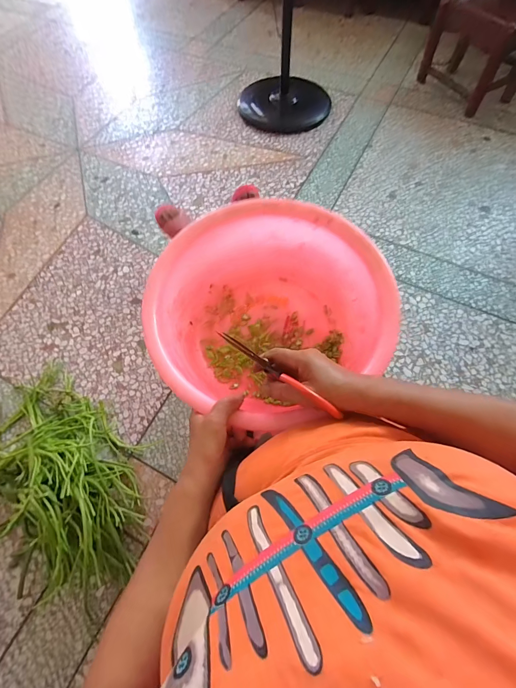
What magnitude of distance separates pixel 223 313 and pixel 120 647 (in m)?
0.46

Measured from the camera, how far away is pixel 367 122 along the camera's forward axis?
1402 mm

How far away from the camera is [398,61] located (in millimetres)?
1595

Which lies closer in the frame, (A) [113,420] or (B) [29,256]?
(A) [113,420]

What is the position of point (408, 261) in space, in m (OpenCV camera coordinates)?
(0.511, -0.280, 1.071)

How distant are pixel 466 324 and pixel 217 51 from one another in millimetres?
1917

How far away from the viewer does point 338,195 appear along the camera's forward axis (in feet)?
3.99

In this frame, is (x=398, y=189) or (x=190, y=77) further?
(x=190, y=77)

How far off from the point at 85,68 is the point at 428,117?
180.2 cm

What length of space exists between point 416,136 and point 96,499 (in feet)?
5.64

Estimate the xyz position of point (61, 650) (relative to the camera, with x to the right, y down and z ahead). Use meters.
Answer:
(-0.407, 0.635, 0.652)

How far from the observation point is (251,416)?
1.323 feet

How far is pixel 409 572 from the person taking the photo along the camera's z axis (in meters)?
0.17

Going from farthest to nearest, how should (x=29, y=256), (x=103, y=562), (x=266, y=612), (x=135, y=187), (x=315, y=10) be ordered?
1. (x=315, y=10)
2. (x=135, y=187)
3. (x=29, y=256)
4. (x=103, y=562)
5. (x=266, y=612)

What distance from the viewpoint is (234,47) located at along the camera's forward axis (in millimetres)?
1725

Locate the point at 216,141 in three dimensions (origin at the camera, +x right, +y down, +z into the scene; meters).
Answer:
(-0.180, -0.884, 1.380)

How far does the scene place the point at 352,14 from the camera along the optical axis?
1729 millimetres

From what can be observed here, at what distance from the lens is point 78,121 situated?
1.50 meters

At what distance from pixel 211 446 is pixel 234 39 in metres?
2.30

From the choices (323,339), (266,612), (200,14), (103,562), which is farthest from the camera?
(200,14)

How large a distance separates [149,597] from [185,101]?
74.78 inches

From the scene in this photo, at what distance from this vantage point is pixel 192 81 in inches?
63.64

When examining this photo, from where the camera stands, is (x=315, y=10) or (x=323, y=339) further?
(x=315, y=10)
